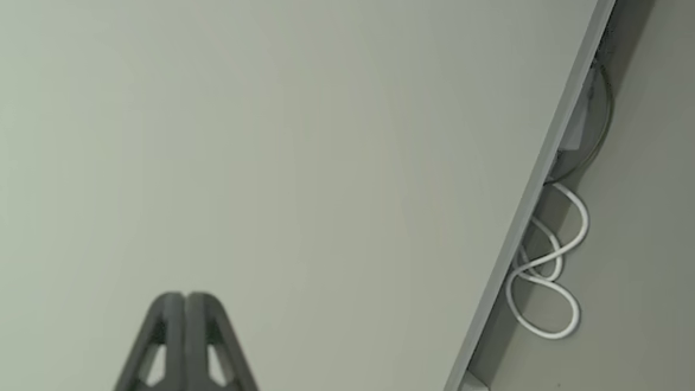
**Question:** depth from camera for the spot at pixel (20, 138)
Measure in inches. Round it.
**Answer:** About 25 in.

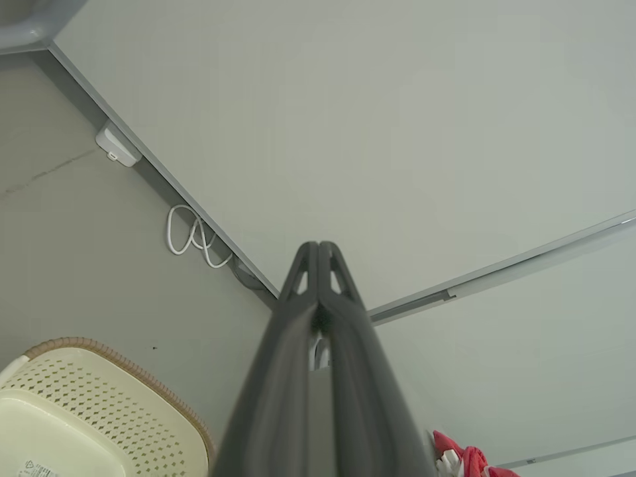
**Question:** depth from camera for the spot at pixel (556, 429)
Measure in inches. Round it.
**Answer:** About 48 in.

